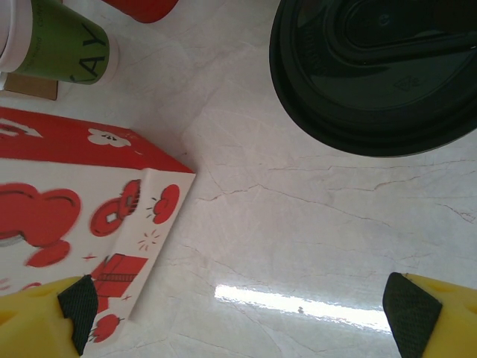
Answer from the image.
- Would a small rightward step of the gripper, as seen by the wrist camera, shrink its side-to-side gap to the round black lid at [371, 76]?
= yes
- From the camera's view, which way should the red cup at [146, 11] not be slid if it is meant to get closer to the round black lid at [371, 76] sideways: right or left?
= left
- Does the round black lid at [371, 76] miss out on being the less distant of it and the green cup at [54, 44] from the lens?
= no
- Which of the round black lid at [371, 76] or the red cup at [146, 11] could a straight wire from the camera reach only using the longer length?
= the red cup
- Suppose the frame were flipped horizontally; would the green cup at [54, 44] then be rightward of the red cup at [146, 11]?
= yes
